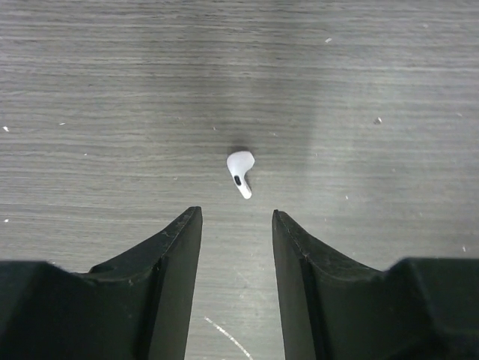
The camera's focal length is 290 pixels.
How far must you still advance to be level with the white earbud near (240, 161)? (Unit: cm)
Answer: 3.6cm.
How far should you strafe to line up with the white earbud near (240, 161)? (Unit: cm)
Answer: Right by 0.3cm.
